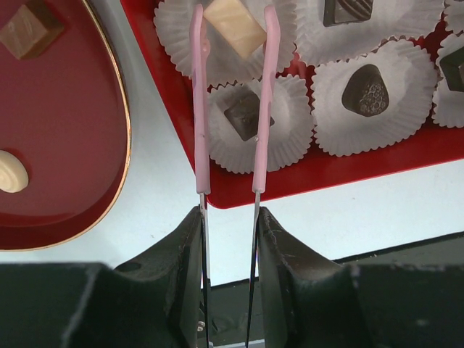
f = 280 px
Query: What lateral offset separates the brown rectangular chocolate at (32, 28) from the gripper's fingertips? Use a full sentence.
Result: Lining my fingers up with the brown rectangular chocolate at (32, 28) takes a sideways move of 12.4 centimeters to the left.
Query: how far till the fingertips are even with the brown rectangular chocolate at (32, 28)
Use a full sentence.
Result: Moving straight along its axis, the tool tip reaches the level of the brown rectangular chocolate at (32, 28) after 10.2 centimeters.
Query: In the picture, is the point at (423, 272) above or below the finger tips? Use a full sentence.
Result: In the picture, the point at (423, 272) is below the finger tips.
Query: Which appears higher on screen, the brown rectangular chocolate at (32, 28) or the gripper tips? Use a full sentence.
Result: In the camera image, the brown rectangular chocolate at (32, 28) appears higher than the gripper tips.
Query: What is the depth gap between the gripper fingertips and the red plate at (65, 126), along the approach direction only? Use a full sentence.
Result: The remaining forward travel before the fingers are even with the red plate at (65, 126) is 9.4 centimeters.
